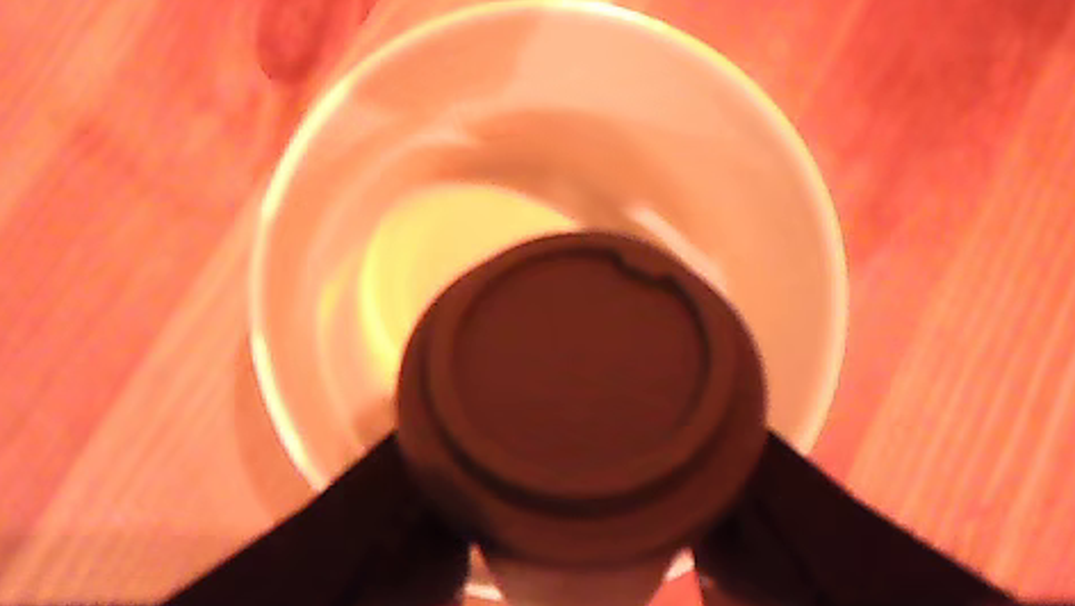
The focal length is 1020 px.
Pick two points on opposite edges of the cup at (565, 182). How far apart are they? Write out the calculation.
True size ≈ 7.6 cm
Endpoints: (263, 205), (813, 164)
Apparent size = sqrt((813 - 263)^2 + (205 - 164)^2) = 552 px
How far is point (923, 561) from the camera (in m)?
0.08
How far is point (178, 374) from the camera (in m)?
0.21
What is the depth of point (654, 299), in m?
0.11
